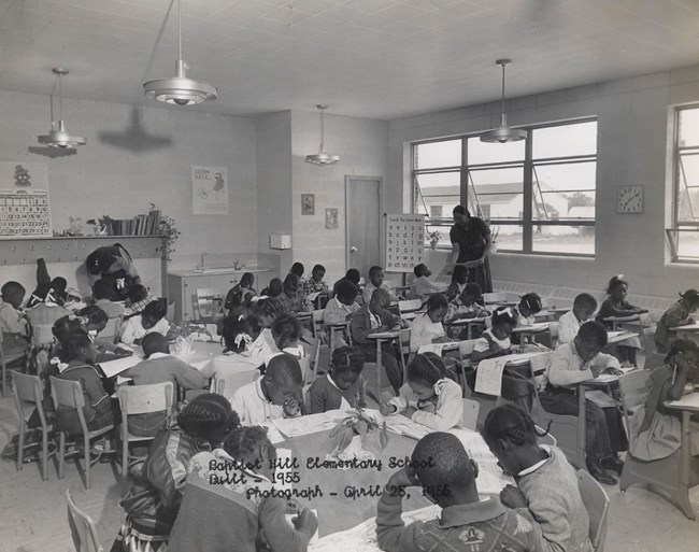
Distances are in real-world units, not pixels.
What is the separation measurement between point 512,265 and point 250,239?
4.97m

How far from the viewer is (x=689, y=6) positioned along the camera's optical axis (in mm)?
5180

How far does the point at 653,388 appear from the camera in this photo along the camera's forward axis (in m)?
3.75

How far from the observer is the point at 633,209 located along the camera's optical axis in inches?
314

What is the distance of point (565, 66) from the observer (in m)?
7.32

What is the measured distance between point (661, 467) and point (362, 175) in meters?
8.49

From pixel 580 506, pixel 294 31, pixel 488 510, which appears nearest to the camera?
pixel 488 510

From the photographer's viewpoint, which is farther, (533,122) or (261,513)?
(533,122)

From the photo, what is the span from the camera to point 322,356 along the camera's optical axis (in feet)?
20.1

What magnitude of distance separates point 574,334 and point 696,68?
4.31m

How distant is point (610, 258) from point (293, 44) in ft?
17.2

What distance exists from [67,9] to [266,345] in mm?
3469

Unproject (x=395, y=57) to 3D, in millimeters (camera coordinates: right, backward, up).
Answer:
(532, -6816, 2539)

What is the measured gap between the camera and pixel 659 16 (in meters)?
5.44

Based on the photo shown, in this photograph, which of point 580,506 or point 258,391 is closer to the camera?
point 580,506

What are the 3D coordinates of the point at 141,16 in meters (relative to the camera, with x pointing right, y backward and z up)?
(-1.89, -5.32, 2.35)

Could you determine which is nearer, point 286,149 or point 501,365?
point 501,365

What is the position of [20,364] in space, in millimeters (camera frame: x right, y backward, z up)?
(-3917, -6988, -1051)

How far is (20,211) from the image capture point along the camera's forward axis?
8734 mm

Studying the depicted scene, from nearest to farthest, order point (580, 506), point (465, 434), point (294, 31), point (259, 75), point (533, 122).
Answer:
point (580, 506) → point (465, 434) → point (294, 31) → point (259, 75) → point (533, 122)

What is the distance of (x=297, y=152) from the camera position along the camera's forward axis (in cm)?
1043

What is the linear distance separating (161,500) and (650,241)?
24.7 feet

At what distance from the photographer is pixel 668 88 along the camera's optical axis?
7.58 metres
